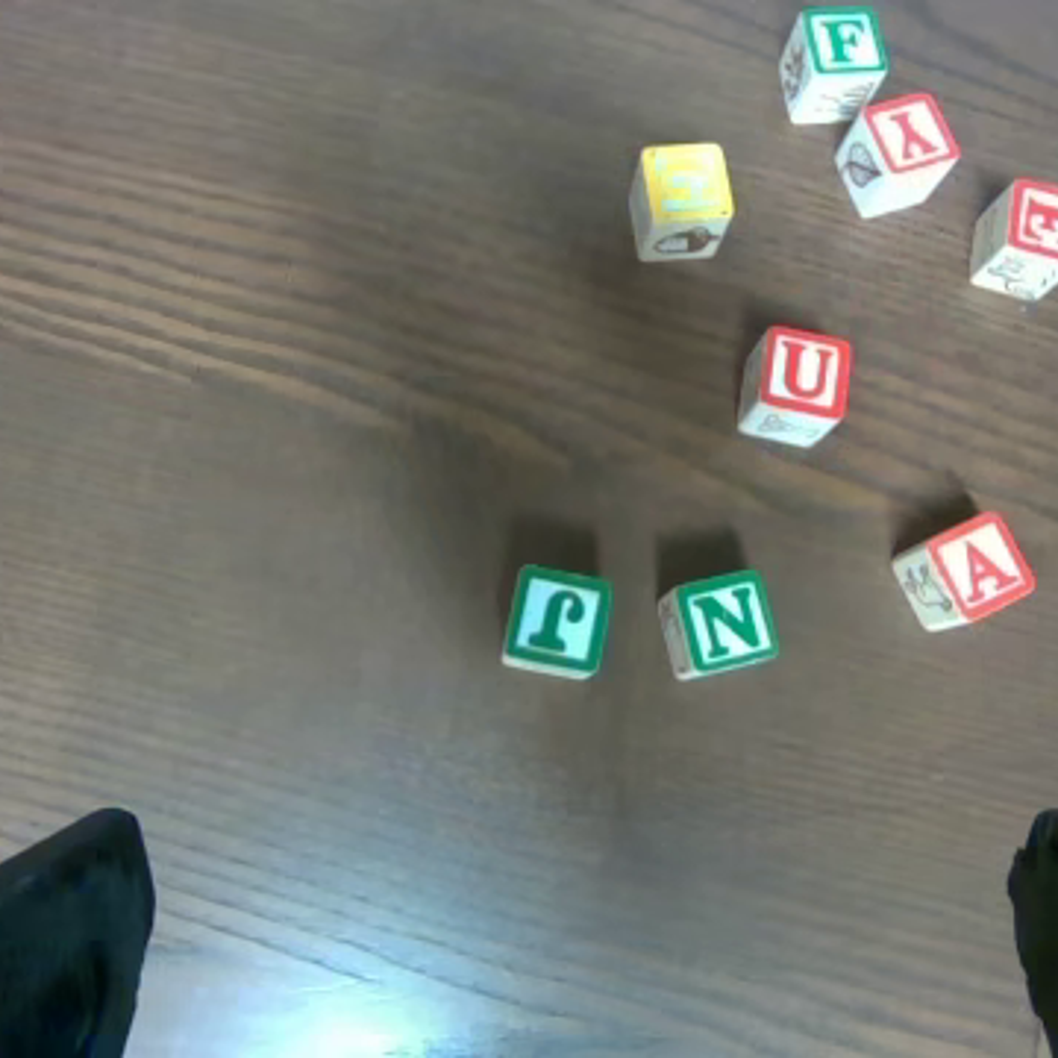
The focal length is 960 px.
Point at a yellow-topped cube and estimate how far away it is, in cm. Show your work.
Position in the image: (680, 204)
Edges: (681, 145), (681, 260)
Span in pixels = 260 - 145 = 115 px
True span: about 4.0 cm
Distance = focal length * true span / span in pixels = 960 * 4.0 / 115 = 33.4 cm
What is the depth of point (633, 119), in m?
0.382
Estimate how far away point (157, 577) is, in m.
0.324
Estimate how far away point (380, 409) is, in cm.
34.5
